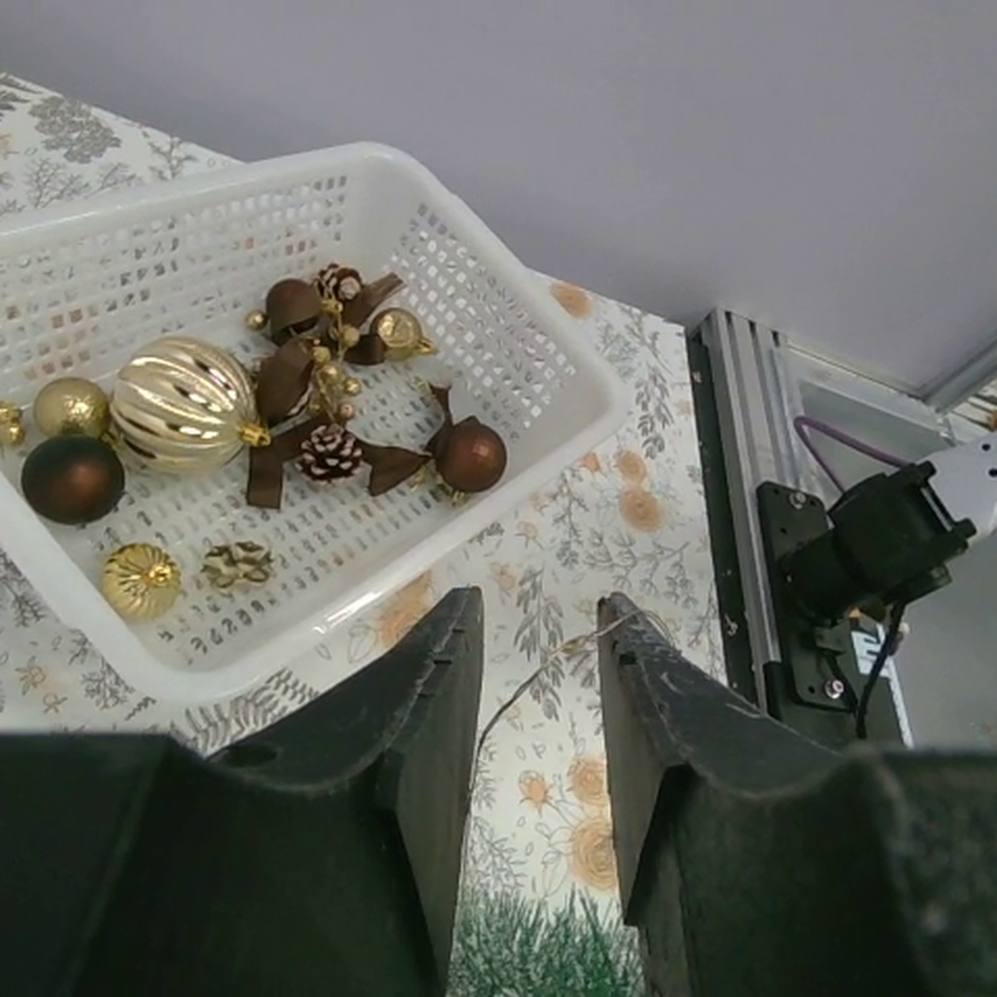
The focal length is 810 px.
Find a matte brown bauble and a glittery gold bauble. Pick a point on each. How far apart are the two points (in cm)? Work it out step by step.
Matte brown bauble: pixel (71, 472), depth ≈ 40.7 cm
Glittery gold bauble: pixel (140, 576), depth ≈ 41.0 cm
Gap in the image plane ≈ 6.2 cm
Depth gap = 41.0 - 40.7 = 0.3 cm
Distance = sqrt(gap in the image plane^2 + depth gap^2) = sqrt(6.2^2 + 0.3^2) = 6.2 cm
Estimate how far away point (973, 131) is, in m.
0.663
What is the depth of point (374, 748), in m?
0.077
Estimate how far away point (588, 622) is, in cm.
56.2
